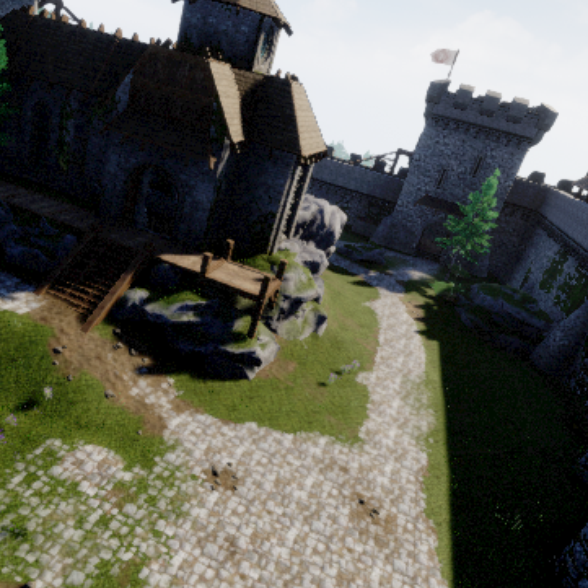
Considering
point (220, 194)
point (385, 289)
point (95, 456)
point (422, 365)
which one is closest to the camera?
point (95, 456)

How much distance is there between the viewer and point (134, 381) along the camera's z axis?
20.7 metres

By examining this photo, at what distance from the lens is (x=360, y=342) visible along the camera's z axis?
32226 millimetres

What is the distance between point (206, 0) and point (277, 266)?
1397 centimetres

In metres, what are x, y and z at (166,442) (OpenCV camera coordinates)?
(-4.77, 5.49, 18.79)

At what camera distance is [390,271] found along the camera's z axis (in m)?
49.4

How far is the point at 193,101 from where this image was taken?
24421mm

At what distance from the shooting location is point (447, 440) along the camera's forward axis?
25.3m

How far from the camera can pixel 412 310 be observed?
4174 cm

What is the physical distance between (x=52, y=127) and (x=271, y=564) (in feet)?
87.8

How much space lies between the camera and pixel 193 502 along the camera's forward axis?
16.6 metres

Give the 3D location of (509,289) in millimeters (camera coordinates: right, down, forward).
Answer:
(16487, -365, 43453)

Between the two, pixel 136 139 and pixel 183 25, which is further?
pixel 183 25

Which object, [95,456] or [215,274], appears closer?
[95,456]

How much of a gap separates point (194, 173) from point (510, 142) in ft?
131

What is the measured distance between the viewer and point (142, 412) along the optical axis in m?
19.7

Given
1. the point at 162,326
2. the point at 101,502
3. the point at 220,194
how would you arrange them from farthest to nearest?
the point at 220,194, the point at 162,326, the point at 101,502

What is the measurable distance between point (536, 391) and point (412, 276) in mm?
18283

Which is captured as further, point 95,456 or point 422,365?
point 422,365

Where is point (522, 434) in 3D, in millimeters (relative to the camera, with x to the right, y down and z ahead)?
(11308, 7113, 28095)

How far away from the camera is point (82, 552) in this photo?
1367cm

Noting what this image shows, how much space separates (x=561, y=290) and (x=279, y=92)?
2901cm

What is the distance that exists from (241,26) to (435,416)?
21.9m
